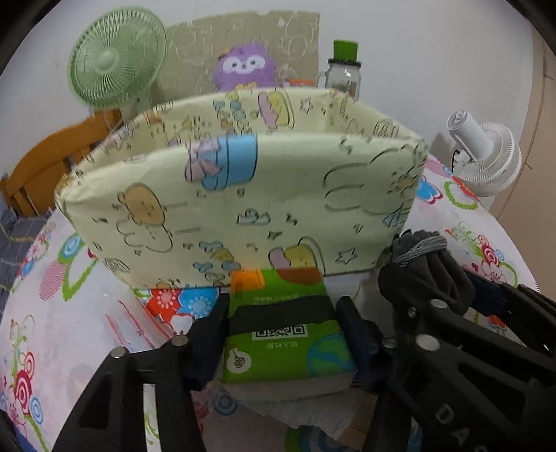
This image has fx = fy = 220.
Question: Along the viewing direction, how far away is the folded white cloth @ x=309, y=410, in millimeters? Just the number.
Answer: 70

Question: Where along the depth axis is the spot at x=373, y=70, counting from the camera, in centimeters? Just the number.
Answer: 45.5

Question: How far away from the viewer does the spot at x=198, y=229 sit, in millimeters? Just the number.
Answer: 97

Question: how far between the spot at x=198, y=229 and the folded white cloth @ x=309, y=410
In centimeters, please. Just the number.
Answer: 9.6

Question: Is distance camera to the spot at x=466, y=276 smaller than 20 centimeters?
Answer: yes

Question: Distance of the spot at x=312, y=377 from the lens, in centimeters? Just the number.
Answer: 6.4

